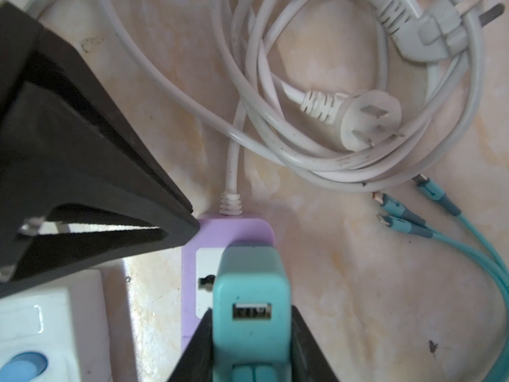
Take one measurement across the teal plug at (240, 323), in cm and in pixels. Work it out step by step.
Real span ≈ 2.5 cm
Endpoints: (212, 323), (291, 323)
Span in pixels = 291 − 212 = 79 px
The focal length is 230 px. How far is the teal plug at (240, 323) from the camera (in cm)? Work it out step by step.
Distance = focal length × real span / span in pixels = 230 × 2.5 / 79 = 7.3 cm
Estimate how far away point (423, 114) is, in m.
0.129
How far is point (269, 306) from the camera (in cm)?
7.3
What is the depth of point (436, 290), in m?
0.156
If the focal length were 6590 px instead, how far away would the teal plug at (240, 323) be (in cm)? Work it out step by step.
Distance = focal length × real span / span in pixels = 6590 × 2.5 / 79 = 208.5 cm
